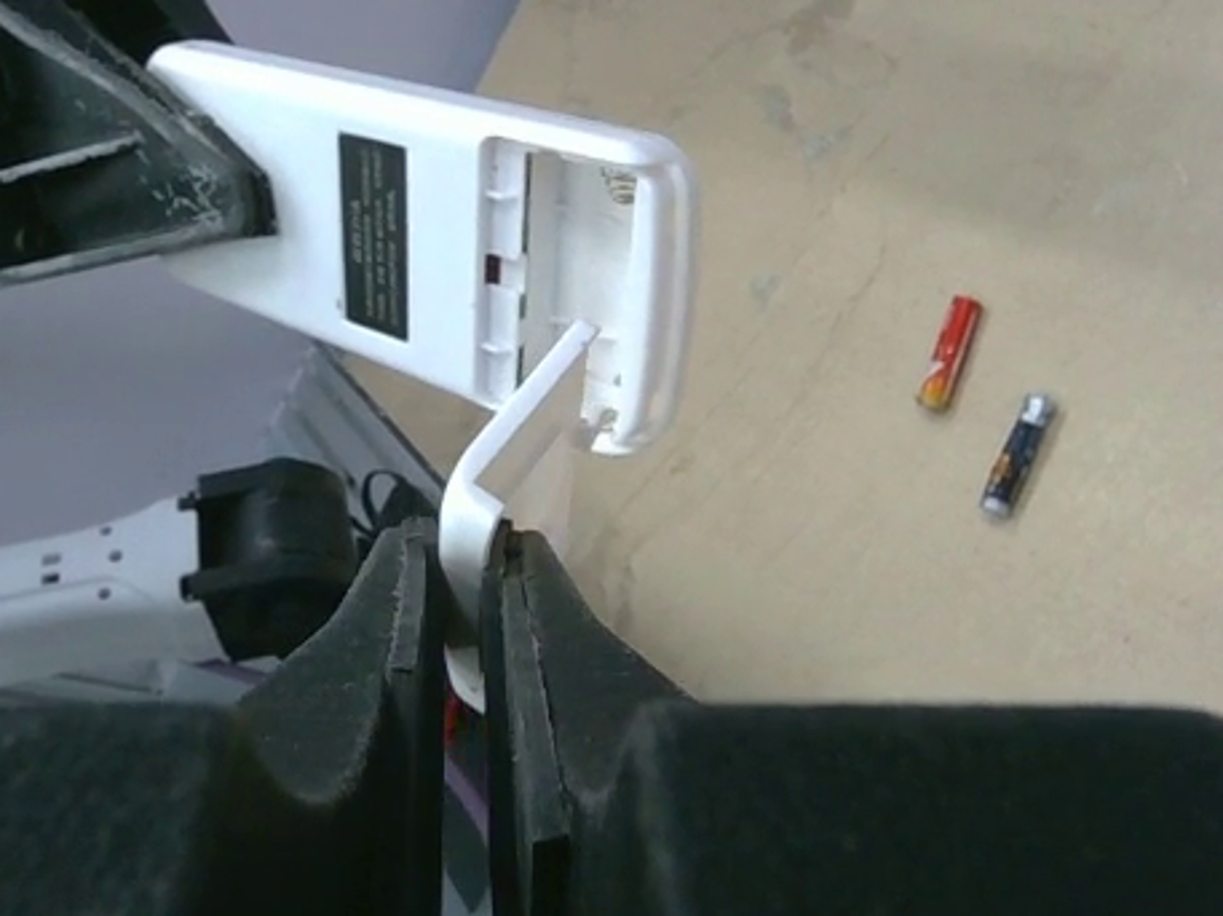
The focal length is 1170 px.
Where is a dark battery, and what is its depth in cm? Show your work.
Pixel: (1010, 472)
Edge pixels: (990, 515), (1045, 396)
Span in the image = √((1045 - 990)² + (515 - 396)²) = 131 px
Real span ≈ 4.4 cm
Depth = focal length × real span / span in the image = 1170 × 4.4 / 131 = 39.3 cm
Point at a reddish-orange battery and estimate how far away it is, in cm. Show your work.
Pixel: (956, 338)
Edge pixels: (932, 407), (968, 297)
Span in the image = √((968 - 932)² + (407 - 297)²) = 116 px
Real span ≈ 4.2 cm
Depth = focal length × real span / span in the image = 1170 × 4.2 / 116 = 42.4 cm
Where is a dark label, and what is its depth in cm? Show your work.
Pixel: (373, 164)
Edge pixels: (372, 139), (378, 329)
Span in the image = √((378 - 372)² + (329 - 139)²) = 190 px
Real span ≈ 3.5 cm
Depth = focal length × real span / span in the image = 1170 × 3.5 / 190 = 21.6 cm
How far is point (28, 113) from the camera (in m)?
0.263
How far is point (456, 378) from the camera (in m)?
0.208
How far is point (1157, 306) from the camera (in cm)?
37.6
